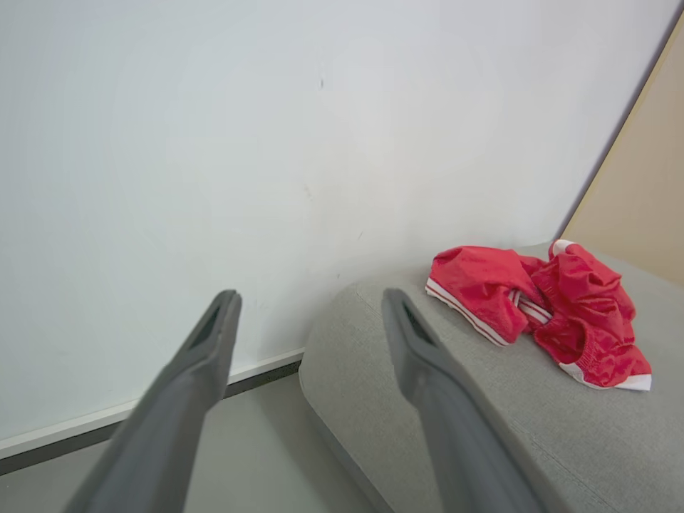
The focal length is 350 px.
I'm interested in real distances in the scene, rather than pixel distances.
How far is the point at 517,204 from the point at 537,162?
5.18 inches

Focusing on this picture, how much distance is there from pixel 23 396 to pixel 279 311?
1.365 ft

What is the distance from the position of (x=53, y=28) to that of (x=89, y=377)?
441 millimetres

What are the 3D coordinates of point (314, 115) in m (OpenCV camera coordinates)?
(-0.041, -0.206, 0.515)

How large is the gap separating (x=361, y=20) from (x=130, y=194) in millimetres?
390

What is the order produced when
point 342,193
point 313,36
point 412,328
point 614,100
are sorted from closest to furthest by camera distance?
point 412,328 → point 313,36 → point 342,193 → point 614,100

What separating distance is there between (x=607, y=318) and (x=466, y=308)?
162 millimetres

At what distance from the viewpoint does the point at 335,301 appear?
57.8cm

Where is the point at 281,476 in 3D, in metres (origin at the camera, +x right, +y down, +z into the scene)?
(-0.103, 0.381, 0.572)

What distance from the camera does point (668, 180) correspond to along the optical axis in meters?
1.239

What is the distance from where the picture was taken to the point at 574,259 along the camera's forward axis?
48.0 cm

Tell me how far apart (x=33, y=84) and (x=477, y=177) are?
0.881m

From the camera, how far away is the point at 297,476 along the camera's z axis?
582 millimetres

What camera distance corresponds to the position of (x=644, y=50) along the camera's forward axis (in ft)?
4.107

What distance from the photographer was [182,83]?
37.6cm

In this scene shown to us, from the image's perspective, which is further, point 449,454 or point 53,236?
point 53,236

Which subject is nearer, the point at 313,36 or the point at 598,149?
the point at 313,36

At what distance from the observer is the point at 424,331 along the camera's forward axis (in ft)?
0.288

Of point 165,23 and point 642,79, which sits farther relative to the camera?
point 642,79

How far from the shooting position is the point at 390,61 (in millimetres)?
560

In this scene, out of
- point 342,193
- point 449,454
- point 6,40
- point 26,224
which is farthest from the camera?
point 342,193

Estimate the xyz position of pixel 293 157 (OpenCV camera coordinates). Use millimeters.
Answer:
(-74, -150, 524)

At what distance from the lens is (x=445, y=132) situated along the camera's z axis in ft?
2.433
